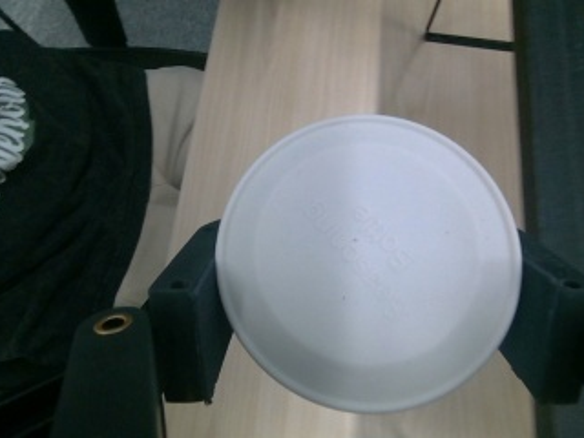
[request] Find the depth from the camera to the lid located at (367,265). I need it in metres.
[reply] ~0.082 metres
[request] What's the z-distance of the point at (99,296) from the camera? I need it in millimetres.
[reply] ~451 millimetres
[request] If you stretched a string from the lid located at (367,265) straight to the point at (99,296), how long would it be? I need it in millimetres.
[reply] ~440 millimetres
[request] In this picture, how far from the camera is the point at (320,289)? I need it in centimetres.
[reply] ~8.2 centimetres
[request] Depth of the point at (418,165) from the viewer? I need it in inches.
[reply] ~3.3 inches
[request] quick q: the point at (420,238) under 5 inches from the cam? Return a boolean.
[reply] True
